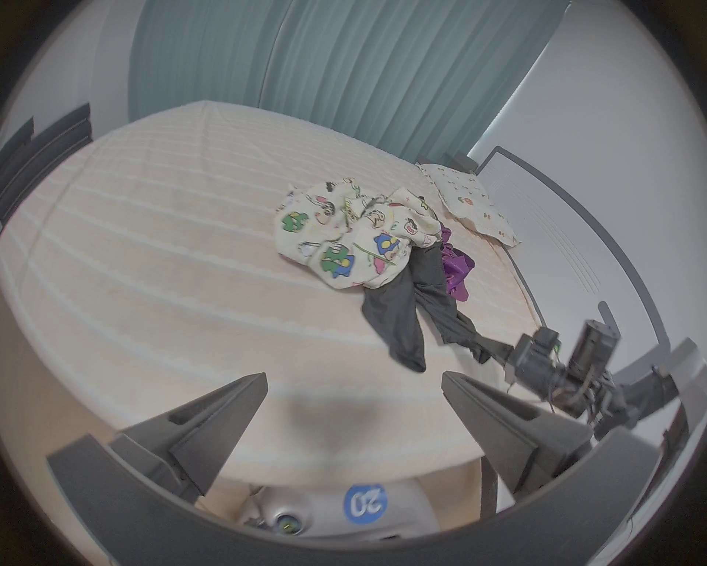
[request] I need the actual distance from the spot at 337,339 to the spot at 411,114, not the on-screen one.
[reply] The distance is about 166.5cm.
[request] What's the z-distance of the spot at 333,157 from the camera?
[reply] The depth is 65.4cm.
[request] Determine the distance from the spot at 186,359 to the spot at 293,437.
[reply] That's roughly 14.8cm.
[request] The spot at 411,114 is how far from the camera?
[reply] I'd say 111.9cm.
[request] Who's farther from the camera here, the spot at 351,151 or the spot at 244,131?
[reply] I think the spot at 351,151.
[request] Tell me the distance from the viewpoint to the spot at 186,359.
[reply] Estimated at 16.4cm.
